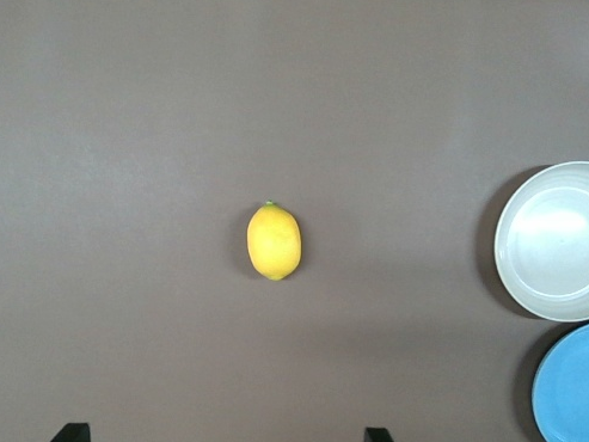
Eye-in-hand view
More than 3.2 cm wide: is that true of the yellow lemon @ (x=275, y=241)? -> yes
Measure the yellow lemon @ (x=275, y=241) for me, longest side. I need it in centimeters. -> Around 8.9 cm, longest side.
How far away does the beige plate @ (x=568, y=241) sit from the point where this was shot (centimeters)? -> Close to 58.0 cm.
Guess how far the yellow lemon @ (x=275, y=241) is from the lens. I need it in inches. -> About 20.6 in.
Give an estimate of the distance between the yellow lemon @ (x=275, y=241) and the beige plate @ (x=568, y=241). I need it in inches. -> Best guess: 14.8 in.
